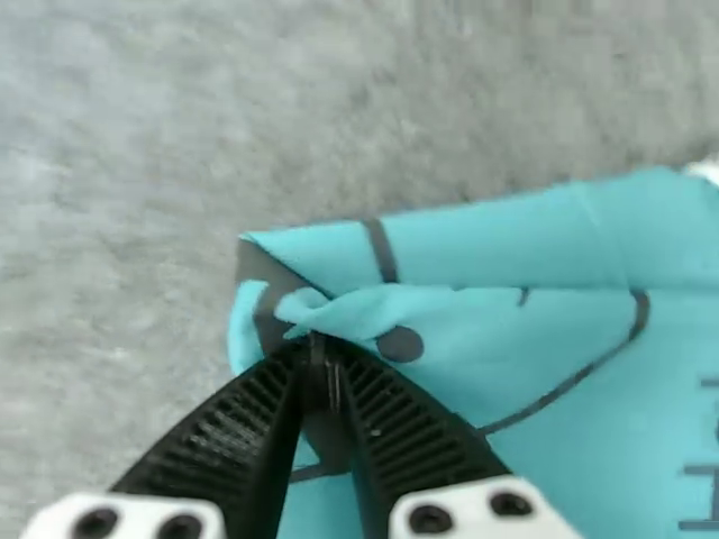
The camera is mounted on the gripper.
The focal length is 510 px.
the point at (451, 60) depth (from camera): 5 in.
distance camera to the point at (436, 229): 5 in.
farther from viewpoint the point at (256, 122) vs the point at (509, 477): The point at (256, 122).
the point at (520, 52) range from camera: 5 in.
